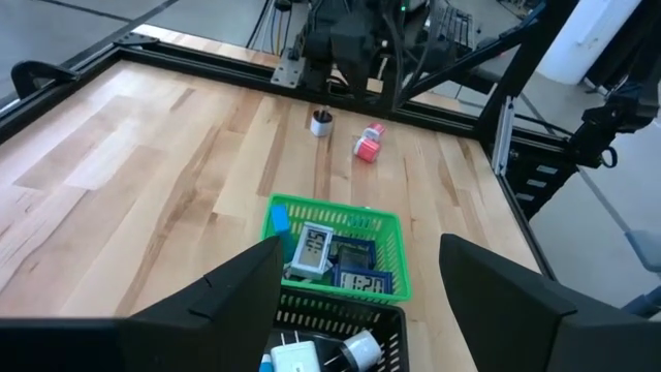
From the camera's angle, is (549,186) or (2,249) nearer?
(2,249)

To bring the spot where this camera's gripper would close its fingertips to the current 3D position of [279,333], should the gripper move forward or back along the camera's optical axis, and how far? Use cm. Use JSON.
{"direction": "forward", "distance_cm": 20.8}

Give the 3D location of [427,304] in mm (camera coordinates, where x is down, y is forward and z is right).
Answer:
(131, 380, 107)

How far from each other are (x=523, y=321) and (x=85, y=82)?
2.193ft

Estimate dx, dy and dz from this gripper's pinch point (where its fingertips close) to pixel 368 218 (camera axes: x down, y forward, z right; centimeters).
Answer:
(1.6, 28.6, 3.1)

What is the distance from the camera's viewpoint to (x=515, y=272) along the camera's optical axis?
0.251ft

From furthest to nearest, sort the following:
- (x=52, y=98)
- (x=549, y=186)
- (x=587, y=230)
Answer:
(x=587, y=230), (x=549, y=186), (x=52, y=98)

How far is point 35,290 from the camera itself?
0.979 feet

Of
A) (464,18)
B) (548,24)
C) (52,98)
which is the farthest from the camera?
(464,18)

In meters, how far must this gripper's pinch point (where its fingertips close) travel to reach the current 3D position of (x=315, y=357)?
0.215

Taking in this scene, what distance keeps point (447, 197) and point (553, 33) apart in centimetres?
33.0

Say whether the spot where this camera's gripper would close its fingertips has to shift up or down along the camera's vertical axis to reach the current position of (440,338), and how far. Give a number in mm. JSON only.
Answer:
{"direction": "down", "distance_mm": 139}

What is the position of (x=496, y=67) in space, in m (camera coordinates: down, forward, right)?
(-0.307, 0.839, 0.412)

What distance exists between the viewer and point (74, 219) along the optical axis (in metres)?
0.358

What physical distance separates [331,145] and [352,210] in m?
0.204

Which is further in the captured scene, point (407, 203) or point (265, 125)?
point (265, 125)

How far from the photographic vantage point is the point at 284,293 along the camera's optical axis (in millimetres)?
302

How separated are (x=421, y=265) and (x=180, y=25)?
3.175 m

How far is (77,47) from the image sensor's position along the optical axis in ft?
7.311

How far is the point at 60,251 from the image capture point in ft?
1.080

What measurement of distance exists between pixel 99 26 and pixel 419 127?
2.895m

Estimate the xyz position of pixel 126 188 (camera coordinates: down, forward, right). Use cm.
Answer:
(-0.1, 40.4, -25.2)

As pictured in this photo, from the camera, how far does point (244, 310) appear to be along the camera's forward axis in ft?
0.238

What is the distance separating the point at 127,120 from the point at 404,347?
486 millimetres

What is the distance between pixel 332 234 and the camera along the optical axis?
1.238 ft

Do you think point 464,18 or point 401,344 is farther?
point 464,18

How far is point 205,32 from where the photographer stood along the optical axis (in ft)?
9.311
